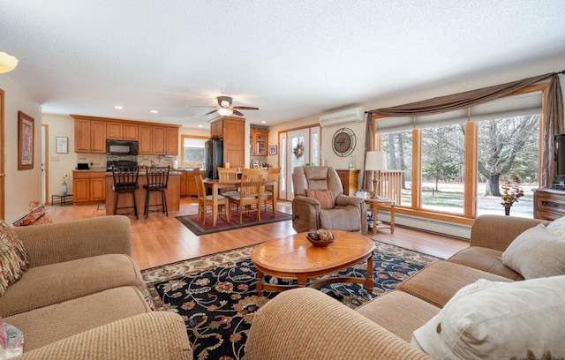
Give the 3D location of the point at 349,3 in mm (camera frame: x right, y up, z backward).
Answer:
(524, 1386, -1896)

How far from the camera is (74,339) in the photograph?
0.56 meters

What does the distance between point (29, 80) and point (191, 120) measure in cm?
328

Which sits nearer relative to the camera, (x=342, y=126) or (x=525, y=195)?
(x=525, y=195)

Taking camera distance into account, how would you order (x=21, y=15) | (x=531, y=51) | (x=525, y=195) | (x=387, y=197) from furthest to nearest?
1. (x=387, y=197)
2. (x=525, y=195)
3. (x=531, y=51)
4. (x=21, y=15)

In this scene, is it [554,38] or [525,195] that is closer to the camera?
[554,38]

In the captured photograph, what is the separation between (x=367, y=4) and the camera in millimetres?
1900

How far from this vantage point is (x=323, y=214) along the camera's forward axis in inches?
117

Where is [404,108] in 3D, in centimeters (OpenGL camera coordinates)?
(203, 120, -401)

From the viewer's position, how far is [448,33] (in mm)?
2285

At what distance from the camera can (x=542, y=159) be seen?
278 centimetres

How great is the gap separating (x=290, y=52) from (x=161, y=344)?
2.80 m

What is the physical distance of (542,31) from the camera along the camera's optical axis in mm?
2221

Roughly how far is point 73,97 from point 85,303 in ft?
16.4

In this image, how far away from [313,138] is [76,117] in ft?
19.3

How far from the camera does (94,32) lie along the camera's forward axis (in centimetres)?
230

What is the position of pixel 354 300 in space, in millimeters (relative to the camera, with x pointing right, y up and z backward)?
(538, -901, -1803)

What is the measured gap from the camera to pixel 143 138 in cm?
681

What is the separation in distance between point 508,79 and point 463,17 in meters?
1.69

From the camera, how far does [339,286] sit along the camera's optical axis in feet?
6.63

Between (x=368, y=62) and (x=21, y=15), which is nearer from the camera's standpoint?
(x=21, y=15)

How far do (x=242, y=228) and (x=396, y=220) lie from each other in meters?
2.70

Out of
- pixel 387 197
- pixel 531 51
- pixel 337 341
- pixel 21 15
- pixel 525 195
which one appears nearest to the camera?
pixel 337 341
